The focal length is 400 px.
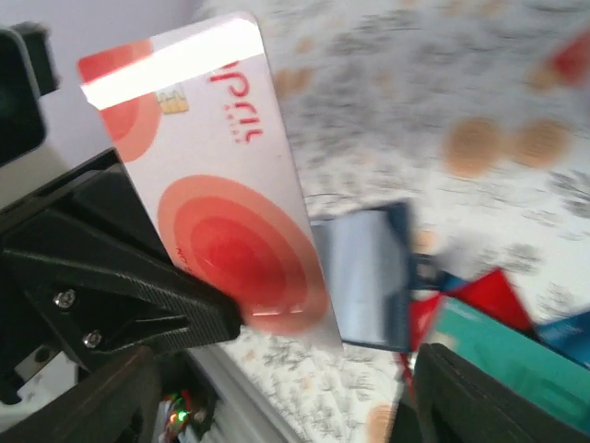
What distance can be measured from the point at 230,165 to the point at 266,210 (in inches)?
0.54

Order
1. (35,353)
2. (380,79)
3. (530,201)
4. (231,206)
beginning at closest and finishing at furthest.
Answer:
(231,206) < (35,353) < (530,201) < (380,79)

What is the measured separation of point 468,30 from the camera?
26.4 cm

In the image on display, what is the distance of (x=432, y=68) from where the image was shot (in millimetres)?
284

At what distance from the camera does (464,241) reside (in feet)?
0.82

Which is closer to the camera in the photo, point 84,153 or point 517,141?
point 517,141

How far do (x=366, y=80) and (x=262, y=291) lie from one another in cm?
27.2

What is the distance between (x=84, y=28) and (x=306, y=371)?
0.66 meters

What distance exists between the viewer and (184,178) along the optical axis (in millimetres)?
98

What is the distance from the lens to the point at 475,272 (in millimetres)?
241

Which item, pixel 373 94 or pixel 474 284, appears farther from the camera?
pixel 373 94

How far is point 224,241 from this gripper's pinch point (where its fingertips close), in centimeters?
3.7

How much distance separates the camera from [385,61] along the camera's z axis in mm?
321

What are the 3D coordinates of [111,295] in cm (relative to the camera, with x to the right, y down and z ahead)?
(-7.0, 2.8, 14.7)

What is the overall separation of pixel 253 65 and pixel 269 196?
1.17 inches

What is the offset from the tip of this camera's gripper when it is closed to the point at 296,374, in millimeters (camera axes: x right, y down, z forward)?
(2, 106, 268)

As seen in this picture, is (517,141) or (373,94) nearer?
(517,141)

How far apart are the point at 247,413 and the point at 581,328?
1.095 ft

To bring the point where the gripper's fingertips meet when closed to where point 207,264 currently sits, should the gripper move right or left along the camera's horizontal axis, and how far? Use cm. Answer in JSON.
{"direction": "left", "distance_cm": 2.5}

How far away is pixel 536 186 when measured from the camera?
8.63 inches

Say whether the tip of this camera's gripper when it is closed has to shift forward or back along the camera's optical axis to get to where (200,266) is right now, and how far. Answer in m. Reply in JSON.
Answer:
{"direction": "forward", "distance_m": 0.022}

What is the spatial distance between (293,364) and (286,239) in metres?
0.30

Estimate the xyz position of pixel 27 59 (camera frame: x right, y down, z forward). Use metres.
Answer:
(-0.088, -0.053, 0.127)

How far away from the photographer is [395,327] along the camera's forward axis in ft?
0.88

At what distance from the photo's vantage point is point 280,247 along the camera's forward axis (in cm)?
10.0

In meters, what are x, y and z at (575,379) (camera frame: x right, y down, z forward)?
(0.135, 0.076, 0.192)

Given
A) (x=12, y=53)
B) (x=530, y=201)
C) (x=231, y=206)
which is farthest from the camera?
(x=530, y=201)
